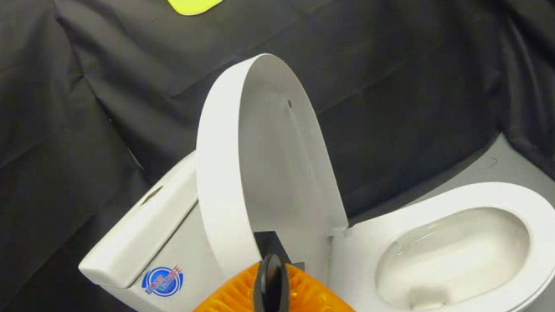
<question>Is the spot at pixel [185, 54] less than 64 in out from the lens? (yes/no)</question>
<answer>Yes.</answer>
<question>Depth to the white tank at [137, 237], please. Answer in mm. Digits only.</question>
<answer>267</answer>
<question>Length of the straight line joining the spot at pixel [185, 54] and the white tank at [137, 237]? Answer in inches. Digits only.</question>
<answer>37.3</answer>
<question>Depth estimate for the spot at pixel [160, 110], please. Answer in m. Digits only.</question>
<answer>1.057</answer>
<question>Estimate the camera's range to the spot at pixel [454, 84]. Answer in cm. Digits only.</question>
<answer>98.0</answer>
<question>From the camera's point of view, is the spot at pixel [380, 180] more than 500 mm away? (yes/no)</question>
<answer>Yes.</answer>
